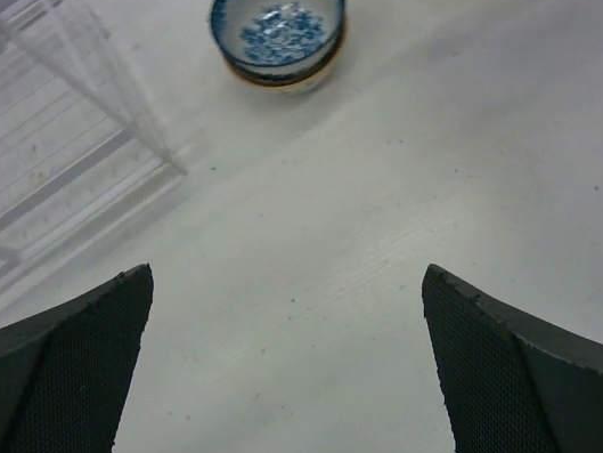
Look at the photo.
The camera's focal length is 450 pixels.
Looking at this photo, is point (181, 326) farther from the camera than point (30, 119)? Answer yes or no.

no

